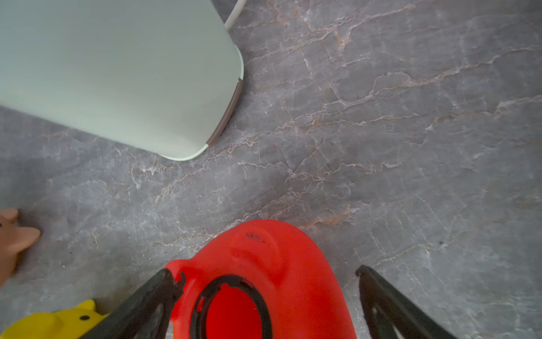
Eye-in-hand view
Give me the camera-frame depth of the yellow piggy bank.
16.5 cm.
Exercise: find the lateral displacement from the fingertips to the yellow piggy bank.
17.4 cm to the left.
